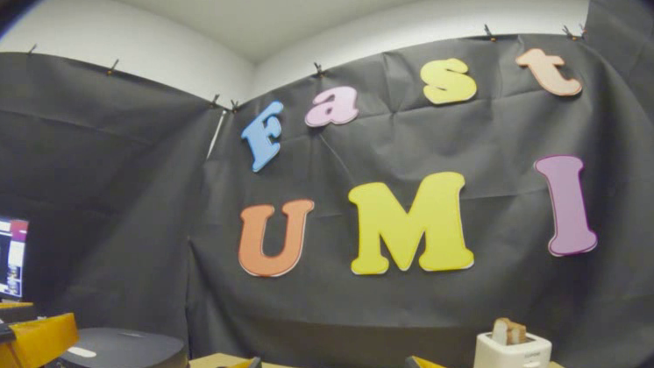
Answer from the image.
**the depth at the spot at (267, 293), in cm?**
That's 93 centimeters.

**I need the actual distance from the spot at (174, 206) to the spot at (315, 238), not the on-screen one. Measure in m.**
That's roughly 0.76 meters.

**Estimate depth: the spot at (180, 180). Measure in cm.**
It's 133 centimeters away.

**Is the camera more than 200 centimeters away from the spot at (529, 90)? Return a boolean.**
False

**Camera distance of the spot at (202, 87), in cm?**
203 centimeters from the camera.

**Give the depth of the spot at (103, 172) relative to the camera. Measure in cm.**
It's 101 centimeters away.

